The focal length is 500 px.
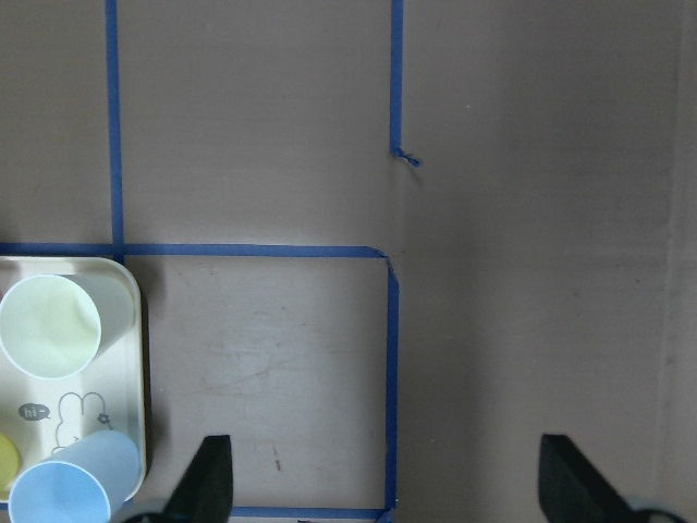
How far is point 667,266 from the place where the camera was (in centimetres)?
43.9

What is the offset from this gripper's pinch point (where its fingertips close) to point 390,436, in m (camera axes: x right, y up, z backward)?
(0.023, -0.098, -0.295)

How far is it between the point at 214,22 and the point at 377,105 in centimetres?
15.4

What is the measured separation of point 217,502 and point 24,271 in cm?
41.0

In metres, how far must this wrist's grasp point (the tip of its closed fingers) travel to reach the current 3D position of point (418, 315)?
0.29

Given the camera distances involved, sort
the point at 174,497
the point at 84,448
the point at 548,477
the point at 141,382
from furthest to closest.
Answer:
the point at 141,382 → the point at 84,448 → the point at 548,477 → the point at 174,497

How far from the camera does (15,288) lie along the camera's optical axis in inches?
14.43

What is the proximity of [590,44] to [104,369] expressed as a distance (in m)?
0.51

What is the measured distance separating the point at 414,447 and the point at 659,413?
222 mm

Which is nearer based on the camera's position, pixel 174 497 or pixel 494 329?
pixel 174 497

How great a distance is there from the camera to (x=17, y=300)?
380 mm

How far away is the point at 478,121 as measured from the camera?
1.408 ft

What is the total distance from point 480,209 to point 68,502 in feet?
1.41

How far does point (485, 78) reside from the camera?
1.398ft

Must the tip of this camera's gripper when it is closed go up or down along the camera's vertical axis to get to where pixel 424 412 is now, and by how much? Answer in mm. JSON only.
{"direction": "down", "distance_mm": 76}

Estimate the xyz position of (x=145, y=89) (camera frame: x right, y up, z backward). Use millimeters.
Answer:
(-175, 148, -430)

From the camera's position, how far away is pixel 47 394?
0.46 m

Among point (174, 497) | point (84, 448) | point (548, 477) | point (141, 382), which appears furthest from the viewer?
point (141, 382)

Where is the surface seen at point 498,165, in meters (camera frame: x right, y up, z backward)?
(0.126, 0.084, -0.432)

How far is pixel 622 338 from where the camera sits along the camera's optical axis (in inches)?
17.53

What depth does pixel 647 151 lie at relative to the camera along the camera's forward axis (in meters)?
0.43

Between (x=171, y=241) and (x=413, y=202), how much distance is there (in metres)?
0.21

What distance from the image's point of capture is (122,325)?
0.41m

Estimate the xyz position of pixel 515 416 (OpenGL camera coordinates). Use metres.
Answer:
(0.147, -0.137, -0.452)

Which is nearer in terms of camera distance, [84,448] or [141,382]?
[84,448]

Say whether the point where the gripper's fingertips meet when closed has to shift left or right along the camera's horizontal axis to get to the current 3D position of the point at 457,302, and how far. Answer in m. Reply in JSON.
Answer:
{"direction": "right", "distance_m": 0.081}

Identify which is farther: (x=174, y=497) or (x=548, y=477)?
(x=548, y=477)
